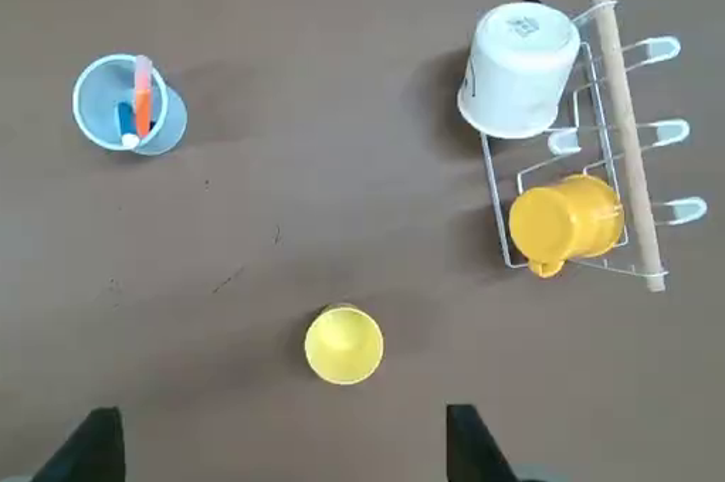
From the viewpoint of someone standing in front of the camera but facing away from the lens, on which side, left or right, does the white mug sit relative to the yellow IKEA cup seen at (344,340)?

right

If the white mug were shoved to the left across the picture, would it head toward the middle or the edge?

the middle

